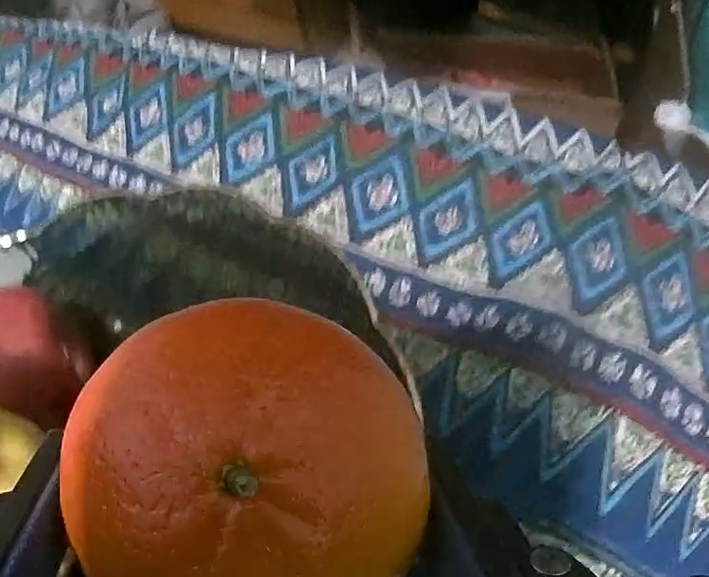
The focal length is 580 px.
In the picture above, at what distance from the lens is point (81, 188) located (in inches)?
12.11

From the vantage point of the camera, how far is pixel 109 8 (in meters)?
0.736

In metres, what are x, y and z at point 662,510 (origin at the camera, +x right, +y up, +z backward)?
(0.122, -0.082, -0.191)

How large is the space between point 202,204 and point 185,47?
139 mm

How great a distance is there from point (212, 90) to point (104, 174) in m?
0.079

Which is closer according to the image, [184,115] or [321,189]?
[321,189]

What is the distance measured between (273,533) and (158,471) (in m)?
0.018

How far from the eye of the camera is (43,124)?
323 millimetres

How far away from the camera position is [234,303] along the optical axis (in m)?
0.097

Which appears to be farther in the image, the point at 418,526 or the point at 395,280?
the point at 395,280

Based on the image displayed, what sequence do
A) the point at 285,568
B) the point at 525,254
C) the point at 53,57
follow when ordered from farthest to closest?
the point at 53,57 > the point at 525,254 > the point at 285,568

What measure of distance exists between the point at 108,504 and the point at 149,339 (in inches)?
1.10

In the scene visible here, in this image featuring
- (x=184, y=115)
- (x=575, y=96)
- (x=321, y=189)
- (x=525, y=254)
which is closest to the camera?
(x=525, y=254)

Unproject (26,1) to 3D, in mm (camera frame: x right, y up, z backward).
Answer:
(-426, 400, -633)

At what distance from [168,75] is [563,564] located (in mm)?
318

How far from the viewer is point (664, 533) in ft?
0.618

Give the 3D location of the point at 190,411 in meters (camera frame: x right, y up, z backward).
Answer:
(-0.023, -0.018, -0.079)

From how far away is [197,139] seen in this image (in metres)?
0.299

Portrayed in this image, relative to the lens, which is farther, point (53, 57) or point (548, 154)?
point (53, 57)

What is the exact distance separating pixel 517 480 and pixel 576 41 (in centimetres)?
58.7

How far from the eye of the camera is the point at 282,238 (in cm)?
22.3

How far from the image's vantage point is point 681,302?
22.0cm

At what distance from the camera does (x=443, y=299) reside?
0.245 meters
